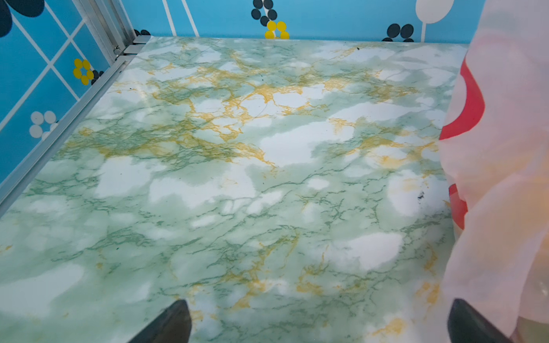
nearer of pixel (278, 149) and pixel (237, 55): pixel (278, 149)
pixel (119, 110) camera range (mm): 304
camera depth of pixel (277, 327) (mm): 160
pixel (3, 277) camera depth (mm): 205
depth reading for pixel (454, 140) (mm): 134
